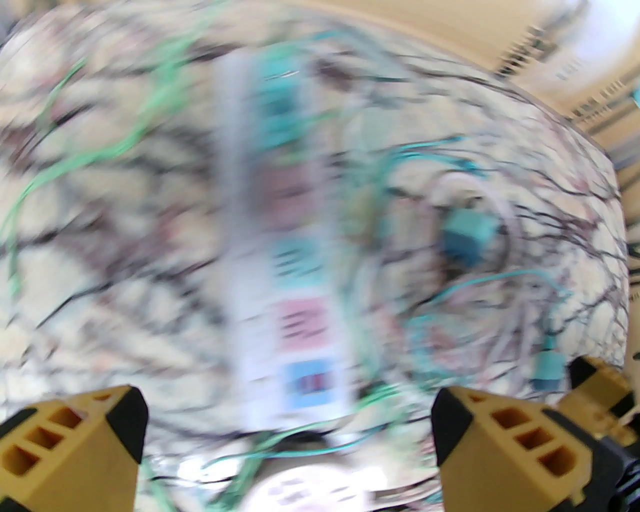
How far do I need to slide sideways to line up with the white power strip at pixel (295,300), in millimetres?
Right: 13 millimetres.
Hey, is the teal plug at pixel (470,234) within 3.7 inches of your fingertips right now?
Nope.
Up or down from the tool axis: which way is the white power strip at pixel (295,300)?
Down.
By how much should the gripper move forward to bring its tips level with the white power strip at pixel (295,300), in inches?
Approx. 4.7 inches.
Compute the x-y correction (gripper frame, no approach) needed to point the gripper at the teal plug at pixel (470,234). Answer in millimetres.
Right: 163 millimetres / down: 23 millimetres.
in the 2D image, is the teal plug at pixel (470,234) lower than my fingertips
Nope.
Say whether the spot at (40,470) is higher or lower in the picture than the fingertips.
Lower.
